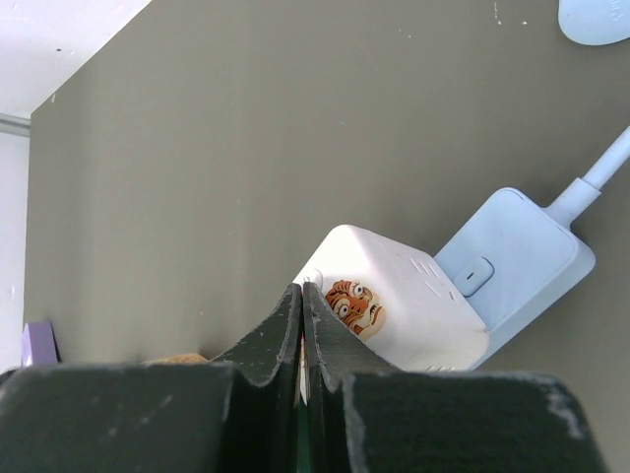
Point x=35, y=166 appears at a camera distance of 707 mm.
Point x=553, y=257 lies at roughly 150 mm from the camera.
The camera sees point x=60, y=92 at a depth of 634 mm.
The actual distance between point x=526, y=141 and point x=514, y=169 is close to 14 mm.
